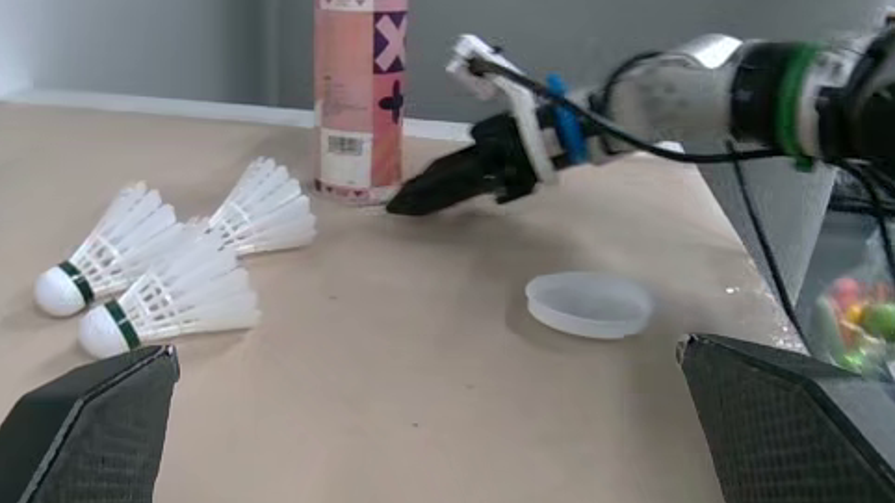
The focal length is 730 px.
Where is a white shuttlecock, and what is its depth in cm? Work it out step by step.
Position in the image: (136, 225)
Opposite edges: (53, 314), (161, 199)
Apparent span = √((161 - 53)² + (314 - 199)²) = 158 px
Real span ≈ 7.9 cm
Distance = focal length · real span / apparent span = 730 · 7.9 / 158 = 36.5 cm
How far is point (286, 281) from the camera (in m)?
0.403
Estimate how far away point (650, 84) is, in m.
0.419
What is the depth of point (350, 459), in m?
0.269
